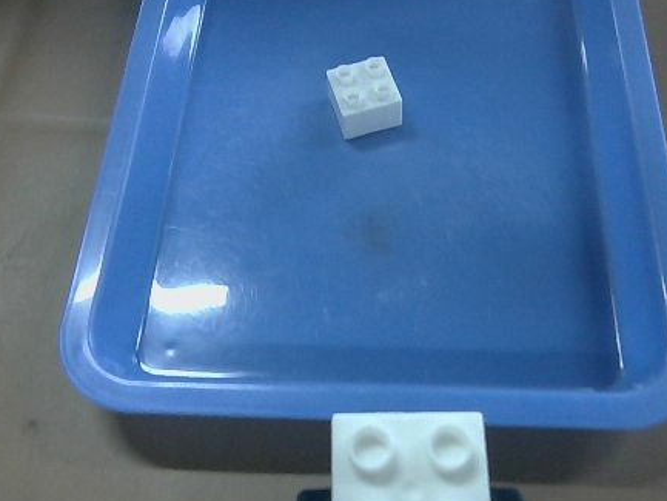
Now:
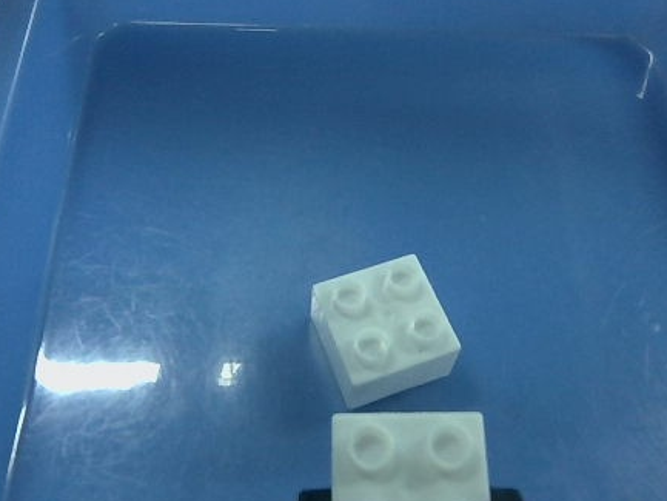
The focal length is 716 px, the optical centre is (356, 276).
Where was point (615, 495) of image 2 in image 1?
[485, 180]
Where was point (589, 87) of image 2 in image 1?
out of view
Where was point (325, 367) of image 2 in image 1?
[335, 121]
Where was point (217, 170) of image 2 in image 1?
[283, 24]
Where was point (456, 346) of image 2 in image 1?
[399, 98]
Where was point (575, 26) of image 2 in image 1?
out of view
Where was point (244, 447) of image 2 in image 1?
[289, 155]
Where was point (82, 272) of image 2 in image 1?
[208, 76]
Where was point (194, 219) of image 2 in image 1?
[268, 49]
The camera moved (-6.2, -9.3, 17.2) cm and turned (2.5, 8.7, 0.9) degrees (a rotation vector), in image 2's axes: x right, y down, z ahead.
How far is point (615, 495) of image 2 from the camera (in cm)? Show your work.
Same point in image 1: (485, 180)
Lens distortion: small
With the camera's turn undone = (485, 180) rotated by (-2.5, -8.7, -0.9) degrees = (373, 212)
Shift in y = 212 - 495 = -283 px
Pixels from centre = 212 - 276 = -64 px
Depth = (focal length * move down - pixels from centre * move ahead) / shift = (716 * (-9.3) - (-64) * 17.2) / (-283) = (-6658.8 - (-1100.8)) / (-283) = -5558 / (-283) = 19.6 cm
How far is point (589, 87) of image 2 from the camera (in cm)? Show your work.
Same point in image 1: out of view, so can't triangulate
Depth ≈ 27.4 cm
